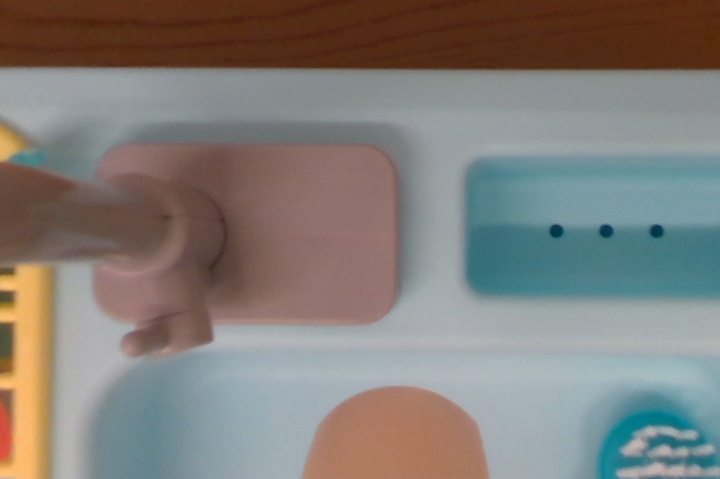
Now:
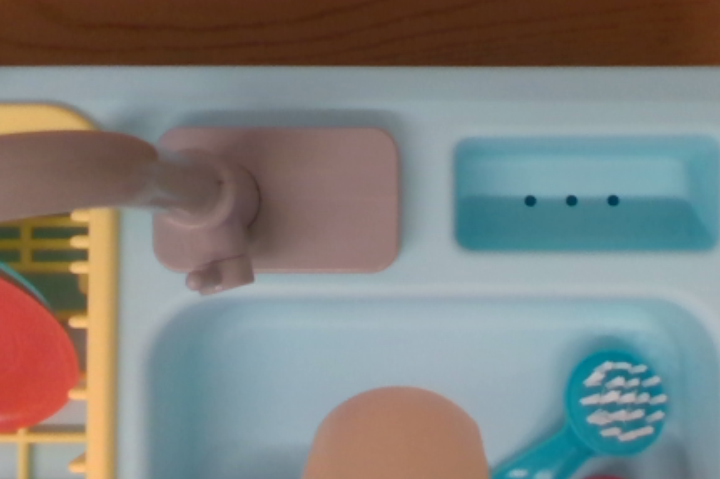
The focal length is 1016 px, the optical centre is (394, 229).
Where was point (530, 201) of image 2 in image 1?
[556, 231]
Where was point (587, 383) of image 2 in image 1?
[624, 451]
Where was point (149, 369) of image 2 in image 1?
[91, 439]
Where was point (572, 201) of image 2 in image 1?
[606, 231]
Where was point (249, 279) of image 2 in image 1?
[207, 338]
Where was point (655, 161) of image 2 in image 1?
[708, 183]
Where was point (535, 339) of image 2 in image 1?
[561, 395]
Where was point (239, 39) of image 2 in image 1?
[214, 36]
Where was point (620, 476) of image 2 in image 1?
out of view
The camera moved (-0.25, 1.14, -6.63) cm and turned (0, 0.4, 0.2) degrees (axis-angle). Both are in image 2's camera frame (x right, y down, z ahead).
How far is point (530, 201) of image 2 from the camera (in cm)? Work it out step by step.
In image 1: (556, 231)
Lens distortion: small
Corrected for the turn = (556, 231) rotated by (0, -0.4, -0.2) degrees = (549, 230)
Shift in y = 230 - 201 = 29 px
Pixels from centre = 230 - 229 = 1 px
Depth = (focal length * move down - pixels from centre * move ahead) / shift = (1016 * 1.14 - 1 * (-6.63)) / 29 = (1158.24 - (-6.63)) / 29 = 1164.87 / 29 = 40.2 cm
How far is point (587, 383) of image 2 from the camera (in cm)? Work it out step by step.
In image 1: (624, 451)
Lens distortion: small
Corrected for the turn = (624, 451) rotated by (0, -0.4, -0.2) degrees = (617, 450)
Shift in y = 450 - 383 = 67 px
Pixels from centre = 450 - 229 = 221 px
Depth = (focal length * move down - pixels from centre * move ahead) / shift = (1016 * 1.14 - 221 * (-6.63)) / 67 = (1158.24 - (-1465.23)) / 67 = 2623.47 / 67 = 39.2 cm
